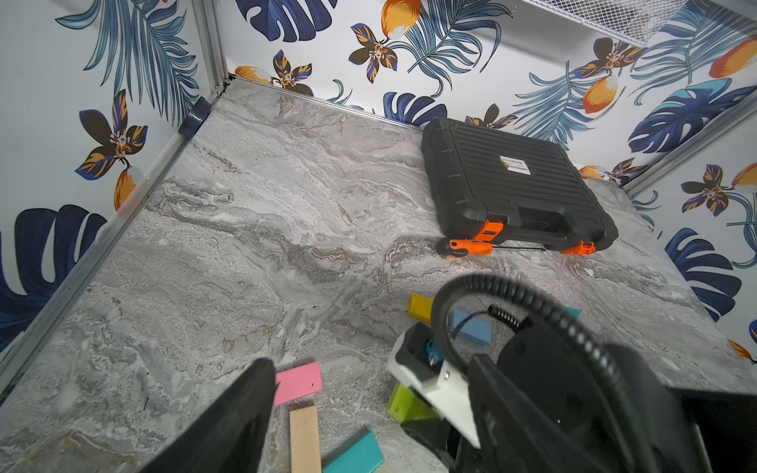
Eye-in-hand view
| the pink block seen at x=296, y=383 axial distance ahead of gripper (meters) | 0.131 |
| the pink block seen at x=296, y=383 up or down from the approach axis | down |
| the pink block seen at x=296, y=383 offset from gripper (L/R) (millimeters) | left: 87 |
